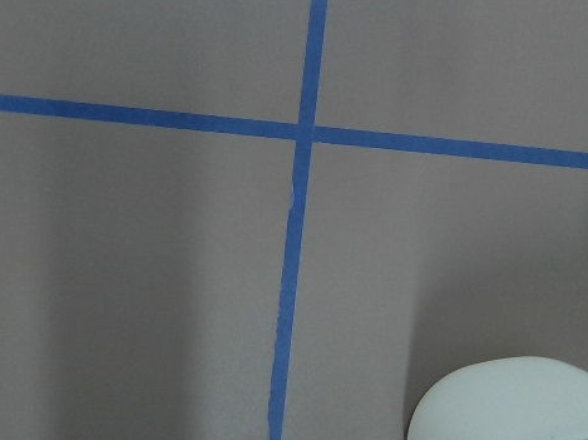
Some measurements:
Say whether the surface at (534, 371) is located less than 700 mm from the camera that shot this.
yes

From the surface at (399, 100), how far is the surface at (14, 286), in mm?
approximately 263 mm

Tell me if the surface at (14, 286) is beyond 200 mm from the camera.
yes

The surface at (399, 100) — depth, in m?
approximately 0.354 m

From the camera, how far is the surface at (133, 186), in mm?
approximately 352 mm

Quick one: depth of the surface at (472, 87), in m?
approximately 0.355 m

